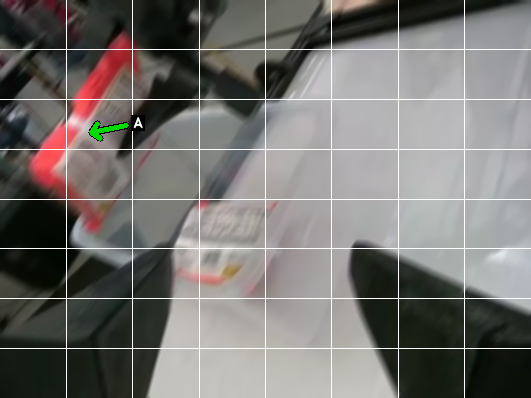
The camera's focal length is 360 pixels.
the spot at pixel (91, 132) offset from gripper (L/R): left by 106 mm
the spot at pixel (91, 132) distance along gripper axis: 148 mm
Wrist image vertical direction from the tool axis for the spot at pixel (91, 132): up
